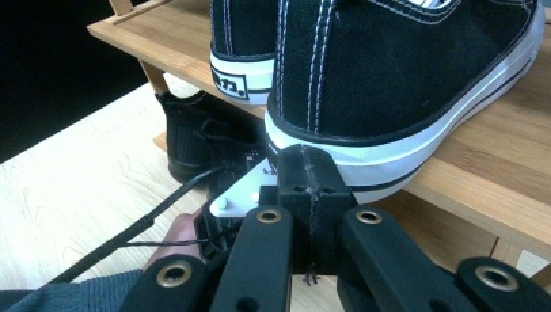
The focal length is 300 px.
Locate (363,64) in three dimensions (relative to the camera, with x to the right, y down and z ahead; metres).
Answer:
(0.030, -0.031, 0.101)

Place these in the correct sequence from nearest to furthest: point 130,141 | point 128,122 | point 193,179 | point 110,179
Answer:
1. point 193,179
2. point 110,179
3. point 130,141
4. point 128,122

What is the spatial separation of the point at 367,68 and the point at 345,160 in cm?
3.5

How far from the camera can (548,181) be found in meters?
0.136

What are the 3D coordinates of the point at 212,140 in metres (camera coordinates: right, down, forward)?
(-0.057, -0.014, 0.264)

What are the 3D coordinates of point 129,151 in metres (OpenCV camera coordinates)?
(-0.232, -0.008, 0.465)

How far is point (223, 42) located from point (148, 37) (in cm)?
16.8

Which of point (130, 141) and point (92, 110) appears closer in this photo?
point (130, 141)

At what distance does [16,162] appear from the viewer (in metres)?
0.476

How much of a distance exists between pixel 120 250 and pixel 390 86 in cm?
35.1

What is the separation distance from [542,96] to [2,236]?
0.570m

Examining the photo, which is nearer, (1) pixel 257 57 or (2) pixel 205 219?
(1) pixel 257 57

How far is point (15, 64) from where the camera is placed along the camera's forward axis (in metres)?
0.521

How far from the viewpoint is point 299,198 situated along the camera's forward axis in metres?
0.080

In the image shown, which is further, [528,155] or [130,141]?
[130,141]

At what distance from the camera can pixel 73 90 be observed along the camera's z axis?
1.926 feet

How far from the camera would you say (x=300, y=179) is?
0.286 ft

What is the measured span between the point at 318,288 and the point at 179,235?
0.145 meters

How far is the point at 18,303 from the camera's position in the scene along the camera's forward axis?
0.216 m

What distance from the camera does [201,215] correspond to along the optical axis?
0.251 m

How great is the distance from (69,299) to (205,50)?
23.2cm

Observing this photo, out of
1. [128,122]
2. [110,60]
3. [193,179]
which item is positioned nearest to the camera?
[193,179]

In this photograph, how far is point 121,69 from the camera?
63.6 cm
